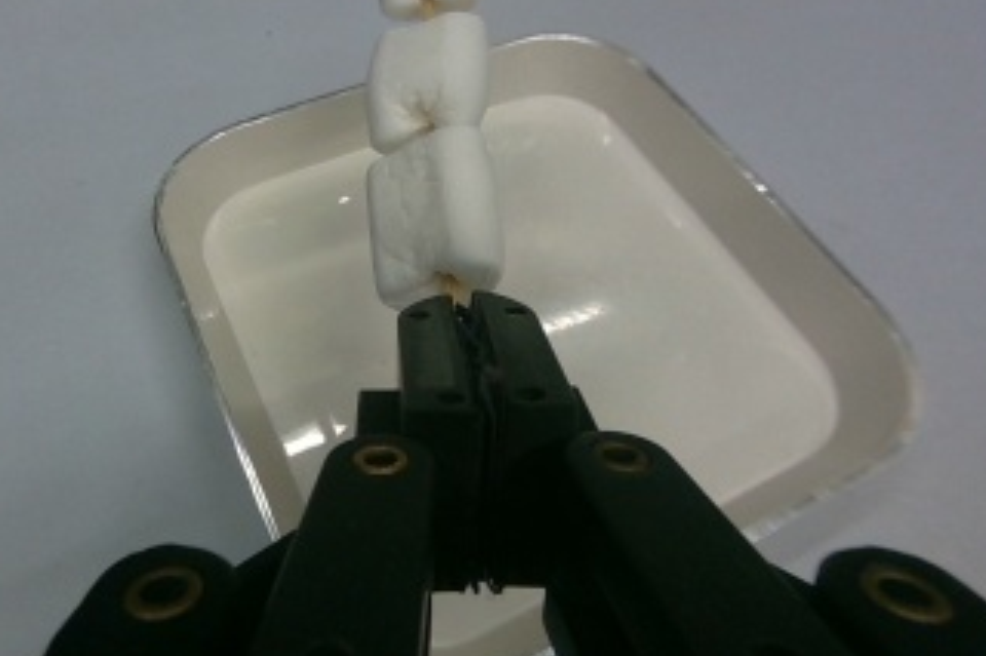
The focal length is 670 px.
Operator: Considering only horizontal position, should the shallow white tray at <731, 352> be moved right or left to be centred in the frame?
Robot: left
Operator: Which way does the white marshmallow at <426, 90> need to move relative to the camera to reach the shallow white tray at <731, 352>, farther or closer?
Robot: farther
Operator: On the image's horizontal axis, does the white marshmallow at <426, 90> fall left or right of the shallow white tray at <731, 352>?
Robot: left
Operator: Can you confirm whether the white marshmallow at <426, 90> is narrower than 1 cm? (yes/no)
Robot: no
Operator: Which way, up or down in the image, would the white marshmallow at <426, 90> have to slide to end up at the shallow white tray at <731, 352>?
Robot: down
